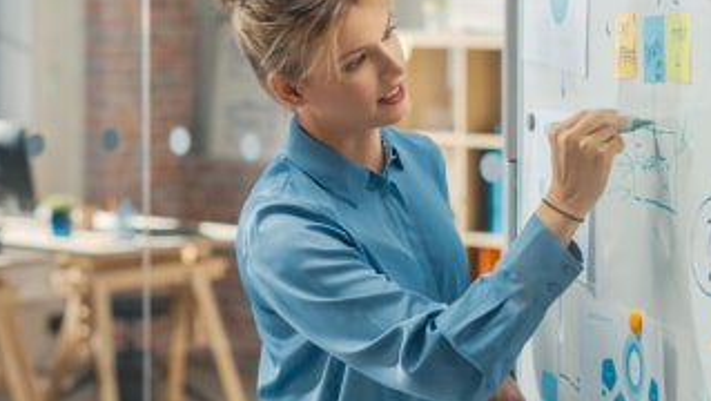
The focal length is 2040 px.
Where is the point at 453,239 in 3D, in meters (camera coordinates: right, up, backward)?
(0.13, -0.05, -2.64)

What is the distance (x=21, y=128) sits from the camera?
199 inches

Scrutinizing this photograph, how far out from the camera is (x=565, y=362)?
2.71 meters

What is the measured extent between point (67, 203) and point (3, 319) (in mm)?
335

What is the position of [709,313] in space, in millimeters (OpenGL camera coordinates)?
(381, -122, -2219)

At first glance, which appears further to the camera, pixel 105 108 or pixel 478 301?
pixel 105 108

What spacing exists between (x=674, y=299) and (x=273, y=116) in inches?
116

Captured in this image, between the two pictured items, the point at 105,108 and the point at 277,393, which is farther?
the point at 105,108

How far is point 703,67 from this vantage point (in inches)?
87.3

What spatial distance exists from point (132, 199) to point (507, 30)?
240 cm

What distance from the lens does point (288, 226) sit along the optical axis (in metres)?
2.45

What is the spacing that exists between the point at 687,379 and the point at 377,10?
595 millimetres

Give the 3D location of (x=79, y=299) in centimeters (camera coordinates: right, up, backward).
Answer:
(-71, -25, -517)

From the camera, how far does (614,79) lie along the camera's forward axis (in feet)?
8.18

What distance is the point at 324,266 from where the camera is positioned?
2.40m

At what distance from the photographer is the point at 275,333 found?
260 centimetres

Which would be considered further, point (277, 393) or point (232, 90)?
point (232, 90)

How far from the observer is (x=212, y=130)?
206 inches

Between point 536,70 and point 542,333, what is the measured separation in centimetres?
36

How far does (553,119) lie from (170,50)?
2560 millimetres

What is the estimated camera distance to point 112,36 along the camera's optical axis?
5124 millimetres
